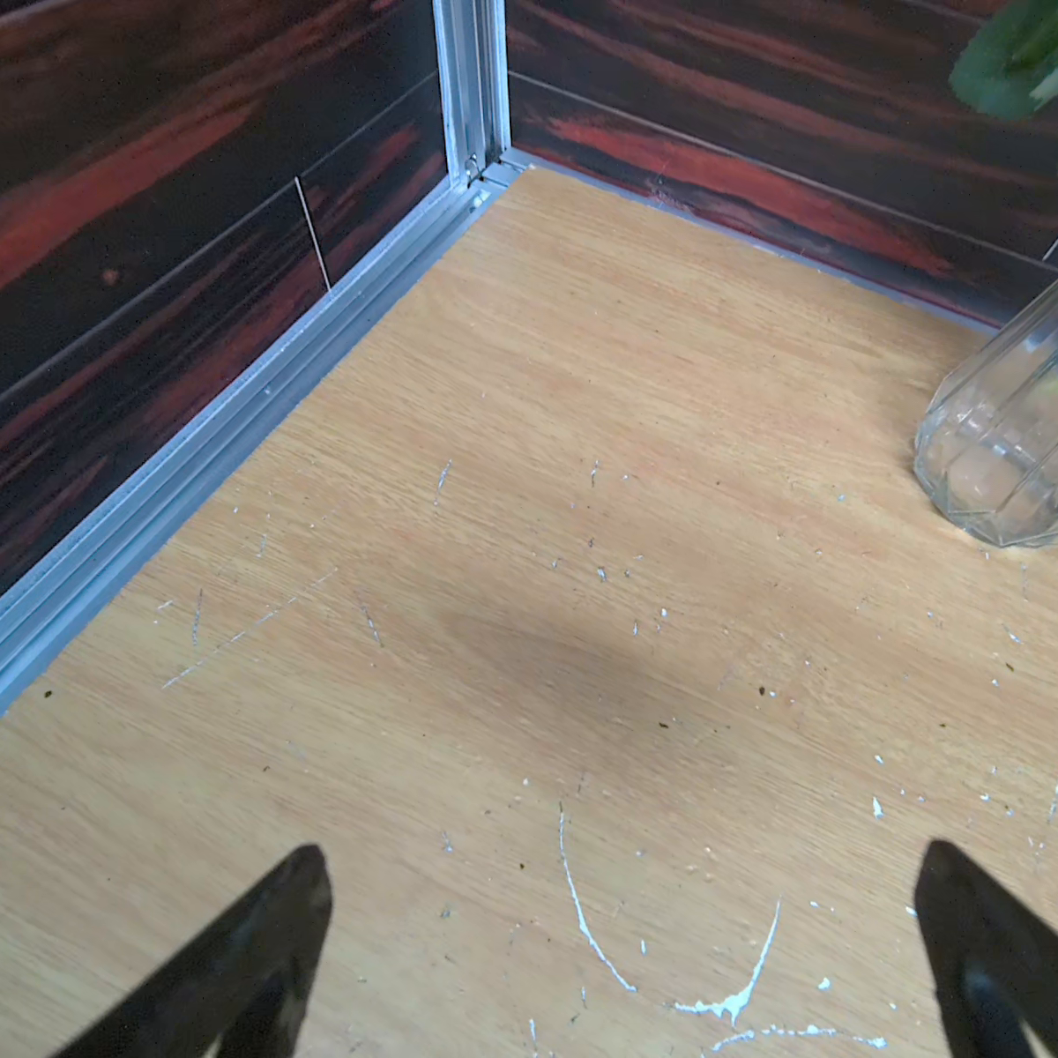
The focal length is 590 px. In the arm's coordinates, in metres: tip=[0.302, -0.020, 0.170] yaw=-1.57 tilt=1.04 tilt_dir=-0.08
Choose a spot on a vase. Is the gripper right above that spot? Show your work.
Vase: at (1052, 420)
Spot straight below the gripper: (552, 912)
Gap right in the picture ≈ 0.226 m
Gap up in the picture ≈ 0.191 m
Picture right, in the arm's axes = (cos(yaw), sin(yaw)) = (cos(-1.57), sin(-1.57)) = (0.001, -1.000)
Picture up, in the arm's axes = (-sin(yaw), cos(yaw)) = (1.000, 0.001)
Move = gap right × picture right + gap up × picture up = 0.226 × (0.001, -1.000) + 0.191 × (1.000, 0.001) = (0.191, -0.226) m
Target = tip + move = (0.302, -0.020) + (0.191, -0.226) = (0.493, -0.246) m
Length of the move = √(0.191² + (-0.226)²) = 0.296 m
Lined up (within 0.02 m)? 0.296 ≥ 0.02, so no
